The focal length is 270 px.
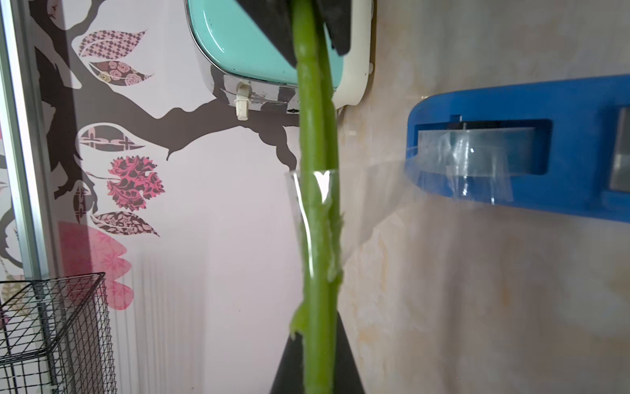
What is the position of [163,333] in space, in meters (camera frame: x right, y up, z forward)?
(-0.280, -0.234, 0.507)

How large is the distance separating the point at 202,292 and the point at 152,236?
0.13 meters

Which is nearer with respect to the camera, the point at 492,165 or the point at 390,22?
the point at 492,165

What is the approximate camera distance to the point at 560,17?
0.13 m

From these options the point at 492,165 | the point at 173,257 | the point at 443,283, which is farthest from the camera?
the point at 173,257

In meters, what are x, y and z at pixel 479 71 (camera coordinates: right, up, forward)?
(0.110, 0.079, 0.176)

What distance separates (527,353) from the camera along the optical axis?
160 mm

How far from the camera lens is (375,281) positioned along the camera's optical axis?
0.31m

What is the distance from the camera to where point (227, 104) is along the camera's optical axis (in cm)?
45.0

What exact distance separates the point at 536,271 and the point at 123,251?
537 mm

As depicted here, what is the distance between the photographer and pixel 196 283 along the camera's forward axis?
19.89 inches

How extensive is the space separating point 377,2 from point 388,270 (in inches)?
10.55

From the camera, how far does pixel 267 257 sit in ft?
1.75

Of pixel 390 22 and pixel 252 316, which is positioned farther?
pixel 252 316

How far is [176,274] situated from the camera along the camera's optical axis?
49.0cm

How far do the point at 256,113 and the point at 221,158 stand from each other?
0.317ft

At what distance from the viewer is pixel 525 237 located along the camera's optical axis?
0.16 m

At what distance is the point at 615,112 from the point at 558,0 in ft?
0.25

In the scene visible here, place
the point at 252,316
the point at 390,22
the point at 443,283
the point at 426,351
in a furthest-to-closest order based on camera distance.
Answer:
the point at 252,316 > the point at 390,22 > the point at 426,351 > the point at 443,283

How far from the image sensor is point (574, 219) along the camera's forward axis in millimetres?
134

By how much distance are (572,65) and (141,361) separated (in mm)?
676

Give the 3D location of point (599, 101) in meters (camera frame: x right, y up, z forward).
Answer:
(0.108, 0.034, 0.100)

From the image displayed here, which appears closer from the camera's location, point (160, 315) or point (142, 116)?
point (142, 116)
